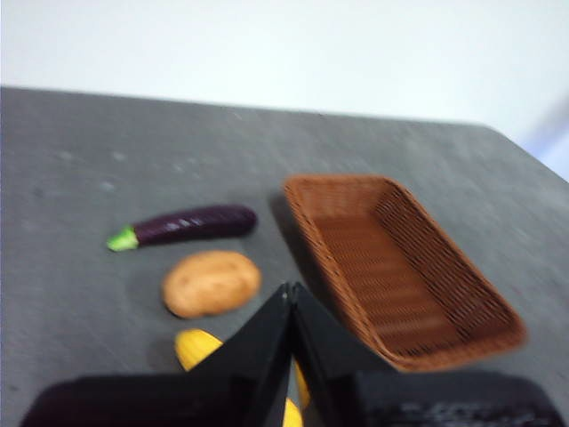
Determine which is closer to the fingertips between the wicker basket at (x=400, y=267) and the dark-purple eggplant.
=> dark-purple eggplant
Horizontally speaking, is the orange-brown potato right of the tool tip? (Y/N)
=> N.
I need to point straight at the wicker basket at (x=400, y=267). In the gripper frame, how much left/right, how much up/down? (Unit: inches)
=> right: 5.7, then down: 7.2
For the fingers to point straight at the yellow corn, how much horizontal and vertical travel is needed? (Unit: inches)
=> left: 3.1, then down: 6.0
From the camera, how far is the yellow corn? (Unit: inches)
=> 13.4
